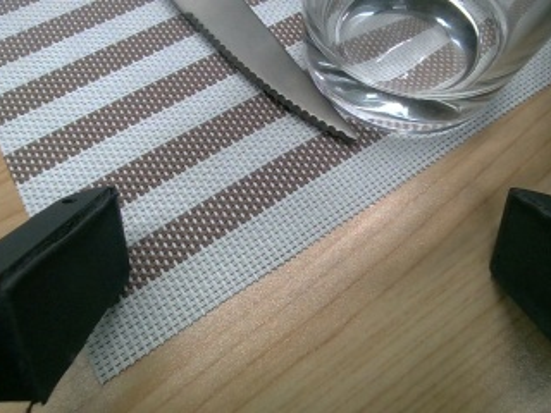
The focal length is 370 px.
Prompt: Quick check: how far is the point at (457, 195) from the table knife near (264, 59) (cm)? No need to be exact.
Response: It's about 7 centimeters.

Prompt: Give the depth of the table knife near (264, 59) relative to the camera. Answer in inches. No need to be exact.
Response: Maybe 5 inches.

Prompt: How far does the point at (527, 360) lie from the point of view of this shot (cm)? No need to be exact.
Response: Depth: 9 centimeters.

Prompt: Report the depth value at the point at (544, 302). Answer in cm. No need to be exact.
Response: It's 7 centimeters away.

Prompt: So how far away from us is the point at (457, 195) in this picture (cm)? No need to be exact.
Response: 10 centimeters or so.

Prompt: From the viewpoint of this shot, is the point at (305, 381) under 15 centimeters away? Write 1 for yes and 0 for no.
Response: 1

